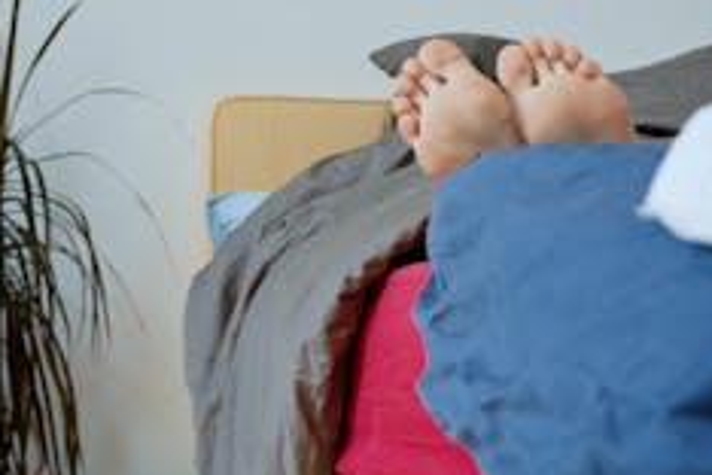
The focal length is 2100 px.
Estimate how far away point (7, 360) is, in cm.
428.9
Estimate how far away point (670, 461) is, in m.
1.937
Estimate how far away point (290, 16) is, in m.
5.078
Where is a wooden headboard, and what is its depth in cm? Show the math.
Pixel: (287, 135)
Endpoints: (214, 153), (387, 111)
Size in the image = √((387 - 214)² + (153 - 111)²) = 178 px
Actual size ≈ 42.3 cm
Distance = focal length · actual size / size in the image = 2100 · 42.3 / 178 = 499.0 cm
